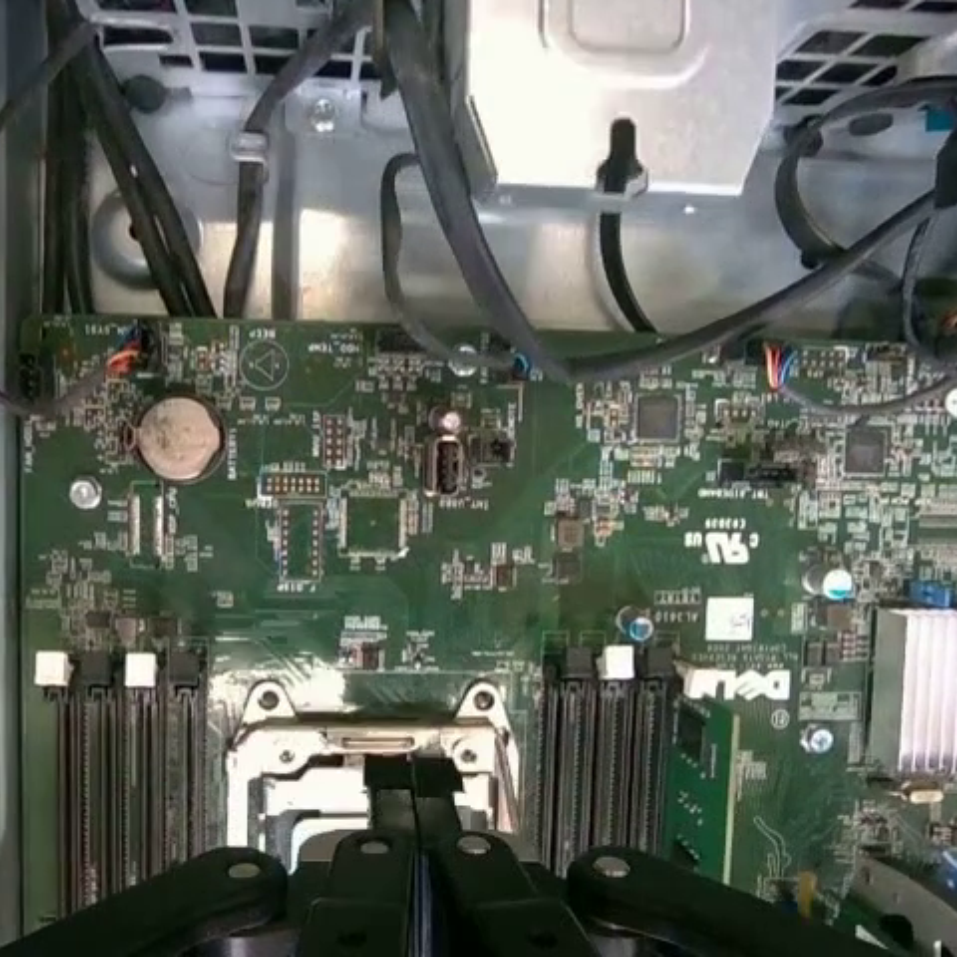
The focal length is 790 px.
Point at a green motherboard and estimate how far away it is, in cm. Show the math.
Pixel: (347, 519)
Edge pixels: (22, 622), (872, 622)
Span in pixels = 872 - 22 = 850 px
True span: about 22.9 cm
Depth = focal length * true span / span in pixels = 790 * 22.9 / 850 = 21.3 cm
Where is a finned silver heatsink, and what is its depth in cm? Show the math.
Pixel: (940, 658)
Edge pixels: (936, 611), (936, 772)
Span in pixels = 772 - 611 = 161 px
True span: about 4.4 cm
Depth = focal length * true span / span in pixels = 790 * 4.4 / 161 = 21.6 cm
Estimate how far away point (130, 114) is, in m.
0.202
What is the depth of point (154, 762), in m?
0.203
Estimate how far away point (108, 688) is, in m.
0.192
